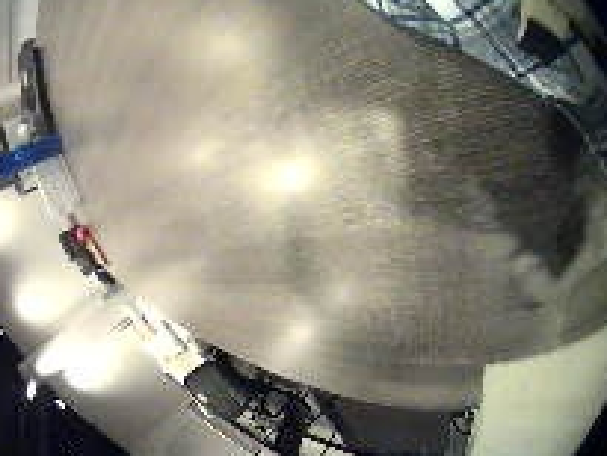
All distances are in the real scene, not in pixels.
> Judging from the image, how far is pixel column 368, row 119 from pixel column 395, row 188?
3.6 centimeters
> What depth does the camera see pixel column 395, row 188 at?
11.2 centimeters
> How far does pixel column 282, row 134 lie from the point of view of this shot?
12.2 centimeters
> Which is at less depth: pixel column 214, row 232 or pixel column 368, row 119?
pixel column 368, row 119
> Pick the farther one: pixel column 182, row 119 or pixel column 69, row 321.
pixel column 69, row 321
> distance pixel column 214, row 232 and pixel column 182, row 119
10.6 centimeters
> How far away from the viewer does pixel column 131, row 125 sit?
18.0 centimeters
